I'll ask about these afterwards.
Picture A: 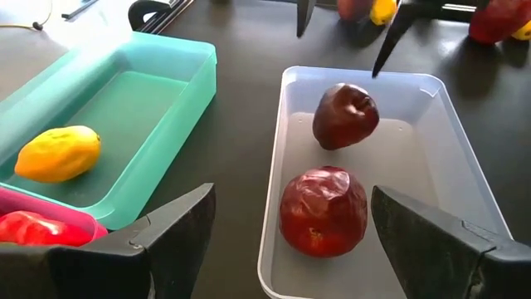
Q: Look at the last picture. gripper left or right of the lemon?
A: Right.
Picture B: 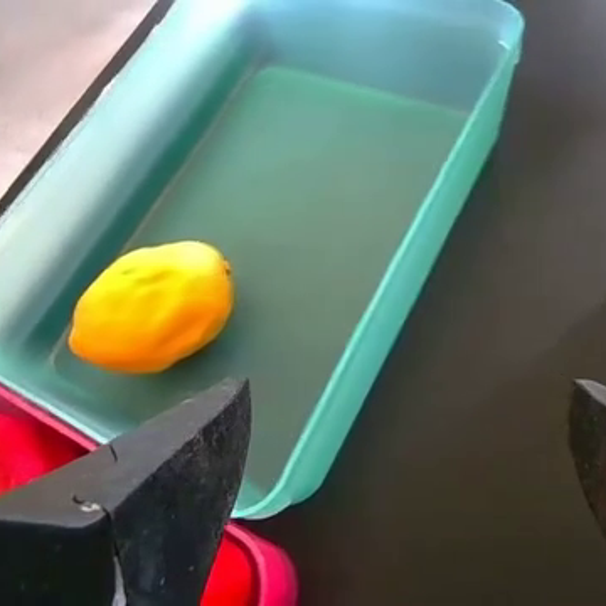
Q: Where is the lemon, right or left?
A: Left.
